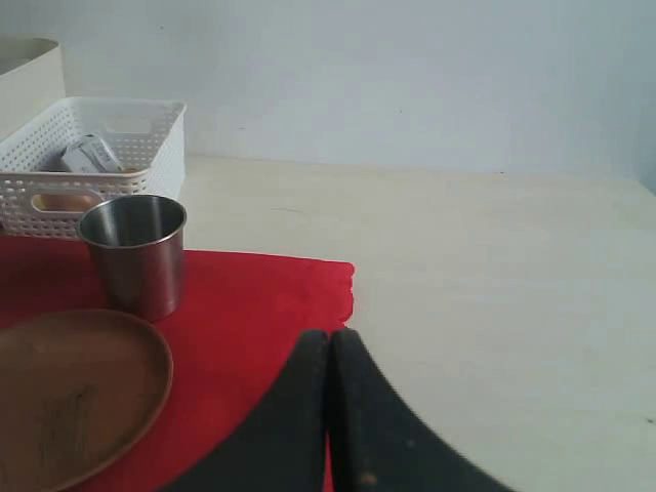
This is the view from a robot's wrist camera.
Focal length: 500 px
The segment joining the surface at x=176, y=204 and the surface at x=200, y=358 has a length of 120 millimetres.
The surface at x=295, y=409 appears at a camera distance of 81 millimetres.
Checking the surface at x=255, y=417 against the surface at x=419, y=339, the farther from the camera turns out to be the surface at x=419, y=339.
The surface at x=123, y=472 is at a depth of 288 millimetres.
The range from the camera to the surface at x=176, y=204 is 397 millimetres.
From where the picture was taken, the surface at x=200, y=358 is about 362 millimetres away.
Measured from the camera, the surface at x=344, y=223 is 558 millimetres away.
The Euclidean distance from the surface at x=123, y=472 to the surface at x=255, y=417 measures 257 millimetres.
